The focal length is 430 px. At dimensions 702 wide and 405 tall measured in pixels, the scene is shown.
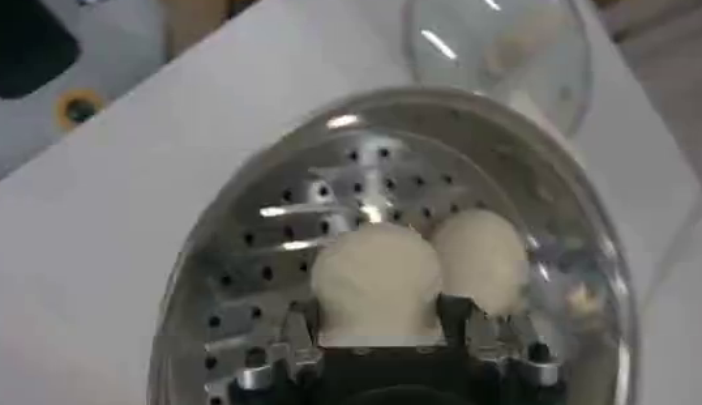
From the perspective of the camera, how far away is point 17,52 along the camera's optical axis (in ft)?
2.34

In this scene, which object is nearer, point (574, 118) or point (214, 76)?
point (214, 76)

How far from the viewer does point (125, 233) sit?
372 millimetres

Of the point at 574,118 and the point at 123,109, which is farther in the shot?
the point at 574,118

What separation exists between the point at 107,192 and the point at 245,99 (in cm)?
15.1

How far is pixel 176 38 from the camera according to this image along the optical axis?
85.5cm

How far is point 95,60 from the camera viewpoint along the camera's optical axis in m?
0.77

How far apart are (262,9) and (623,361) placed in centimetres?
44.2

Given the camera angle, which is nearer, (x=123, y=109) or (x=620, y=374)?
(x=620, y=374)

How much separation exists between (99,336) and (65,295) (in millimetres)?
43

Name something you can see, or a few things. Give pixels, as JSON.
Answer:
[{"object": "bun", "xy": [376, 280]}]

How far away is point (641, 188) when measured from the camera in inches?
23.98

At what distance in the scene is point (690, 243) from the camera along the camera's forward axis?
0.61 m

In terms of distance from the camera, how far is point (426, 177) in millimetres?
301

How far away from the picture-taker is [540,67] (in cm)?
56.8

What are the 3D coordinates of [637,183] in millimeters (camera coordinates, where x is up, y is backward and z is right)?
(28, -607, 420)

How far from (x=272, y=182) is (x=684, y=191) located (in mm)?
682

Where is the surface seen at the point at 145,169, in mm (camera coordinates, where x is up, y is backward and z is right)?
(30, -385, -184)
